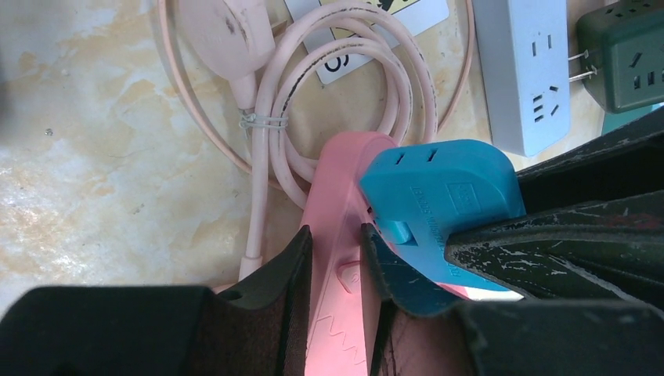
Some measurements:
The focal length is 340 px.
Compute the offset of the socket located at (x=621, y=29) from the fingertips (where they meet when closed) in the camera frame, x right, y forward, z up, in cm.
16.4, 4.5, 11.1
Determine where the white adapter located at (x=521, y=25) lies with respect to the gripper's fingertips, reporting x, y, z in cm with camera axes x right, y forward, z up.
10.0, 3.2, 10.7
